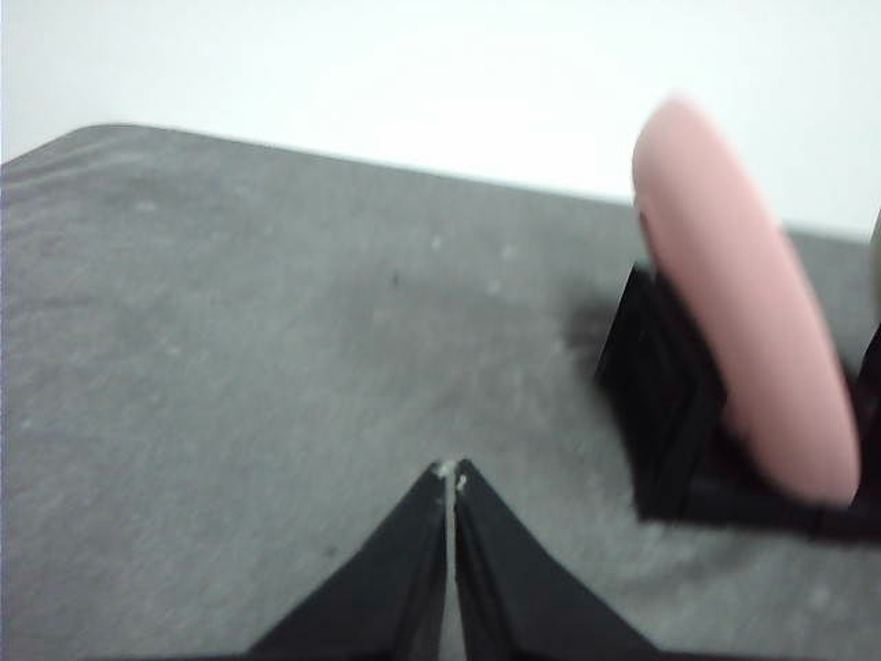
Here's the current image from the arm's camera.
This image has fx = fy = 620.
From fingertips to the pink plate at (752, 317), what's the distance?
5.8 inches

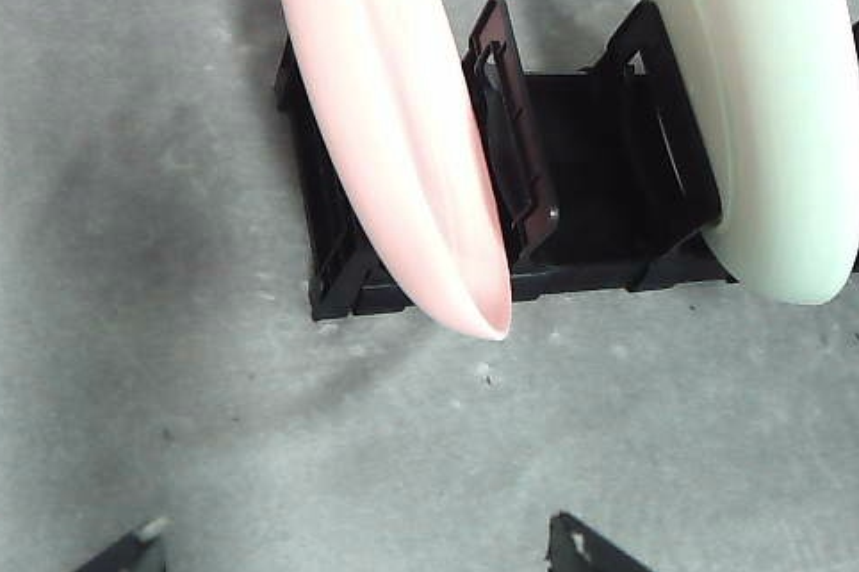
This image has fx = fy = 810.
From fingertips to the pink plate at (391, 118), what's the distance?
5.2 inches

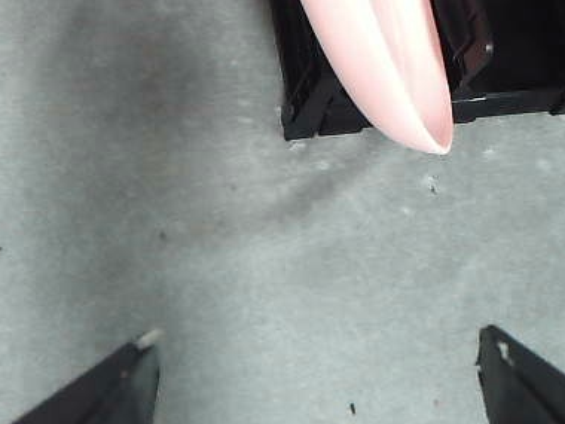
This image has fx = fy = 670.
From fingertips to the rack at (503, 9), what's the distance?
12.9 inches

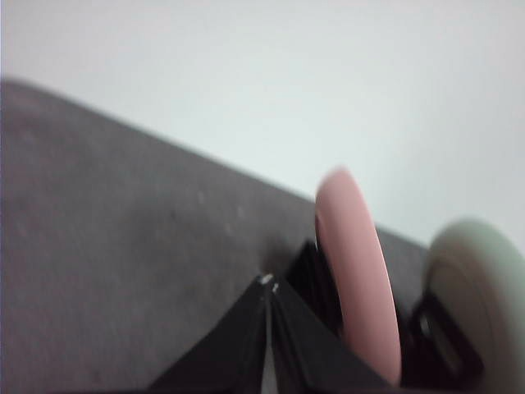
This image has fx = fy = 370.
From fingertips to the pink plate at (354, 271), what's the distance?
5.8 inches

